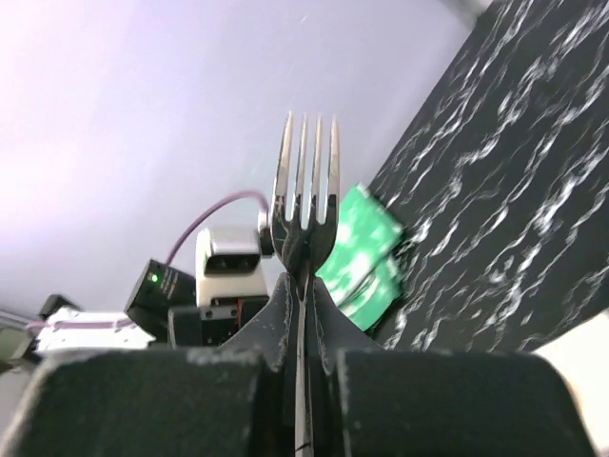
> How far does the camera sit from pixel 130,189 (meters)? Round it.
It's roughly 0.75 meters from the lens.
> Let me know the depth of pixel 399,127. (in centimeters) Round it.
Roughly 79 centimeters.
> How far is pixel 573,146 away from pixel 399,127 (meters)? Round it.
About 0.41 meters apart.
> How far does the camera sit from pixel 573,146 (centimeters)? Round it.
The depth is 41 centimeters.
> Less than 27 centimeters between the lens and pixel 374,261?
no
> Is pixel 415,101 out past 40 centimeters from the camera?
yes
